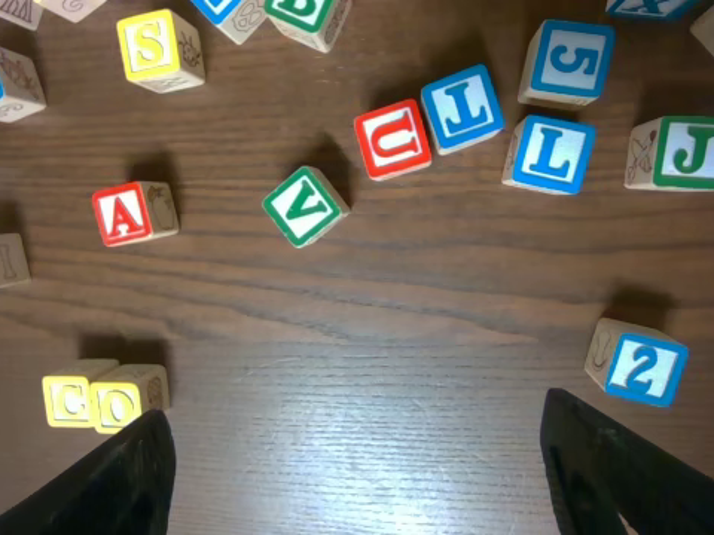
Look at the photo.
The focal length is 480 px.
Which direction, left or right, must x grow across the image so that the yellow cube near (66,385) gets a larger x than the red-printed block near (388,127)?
left
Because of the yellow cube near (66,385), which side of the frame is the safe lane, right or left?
right
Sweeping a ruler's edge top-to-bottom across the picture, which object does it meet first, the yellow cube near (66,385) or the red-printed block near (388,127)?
the red-printed block
